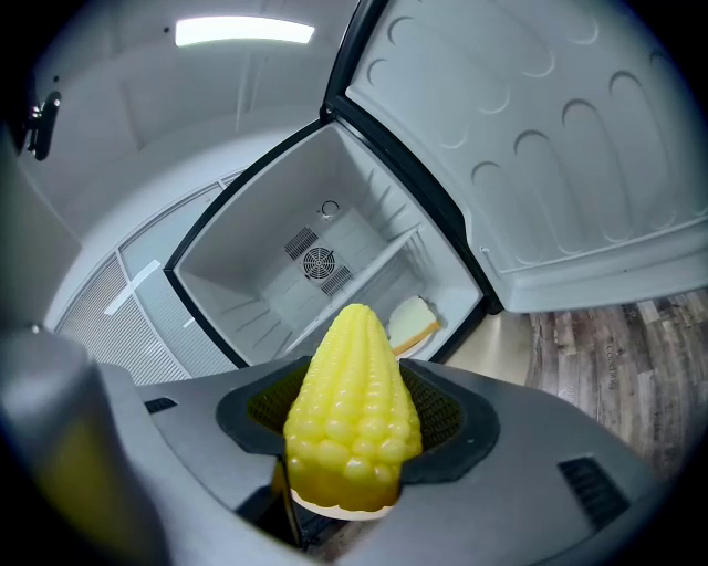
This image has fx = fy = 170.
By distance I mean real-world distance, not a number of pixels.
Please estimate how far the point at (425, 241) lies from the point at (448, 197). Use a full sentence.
The 3D distance between the point at (425, 241) and the point at (448, 197) comes to 11.7 cm.
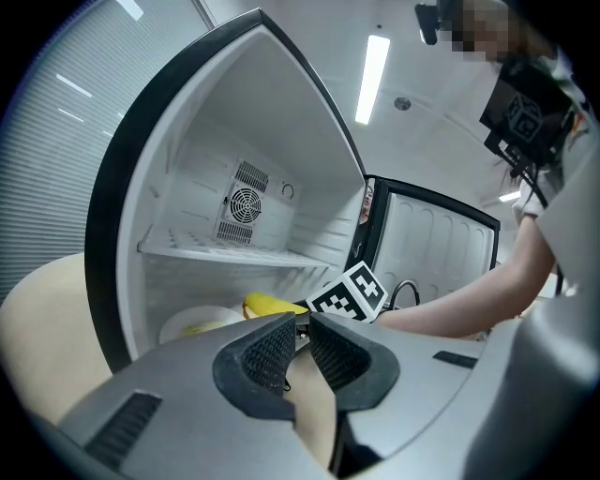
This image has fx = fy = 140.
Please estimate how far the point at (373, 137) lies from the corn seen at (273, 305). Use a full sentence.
The 3D distance between the point at (373, 137) and the corn seen at (273, 305) comes to 360.7 cm.
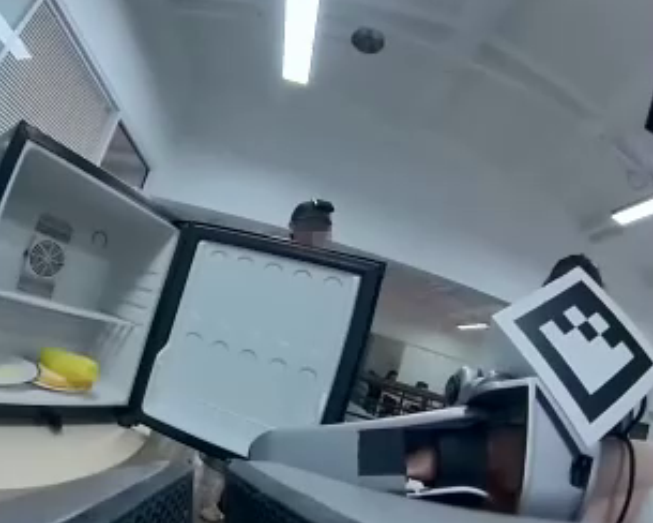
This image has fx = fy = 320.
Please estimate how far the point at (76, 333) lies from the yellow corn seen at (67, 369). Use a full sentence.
The 3D distance between the point at (76, 333) and the yellow corn seen at (67, 369) comes to 20.2 cm.
